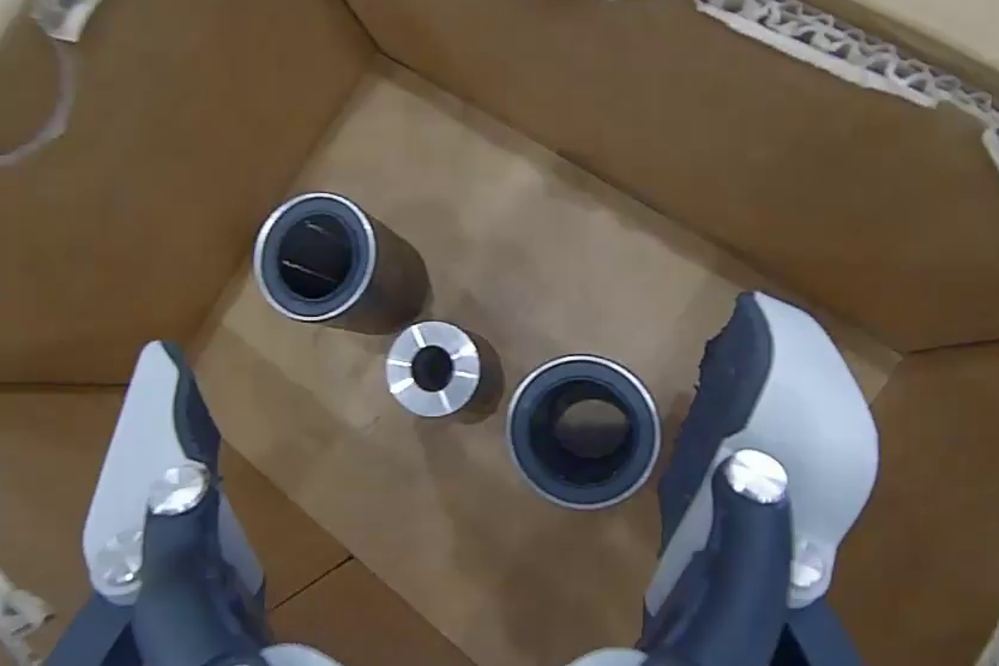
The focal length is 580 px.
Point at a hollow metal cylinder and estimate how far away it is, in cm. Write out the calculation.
Pixel: (324, 262)
Endpoints: (331, 324), (353, 203)
Apparent size = √((353 − 331)² + (324 − 203)²) = 123 px
Actual size ≈ 4.7 cm
Distance from the camera = focal length × actual size ÷ apparent size = 580 × 4.7 ÷ 123 = 22.2 cm
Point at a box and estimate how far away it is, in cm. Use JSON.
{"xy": [649, 16], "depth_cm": 13.4}
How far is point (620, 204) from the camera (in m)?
0.263
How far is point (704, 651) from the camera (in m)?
0.064
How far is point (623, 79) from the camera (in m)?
0.170
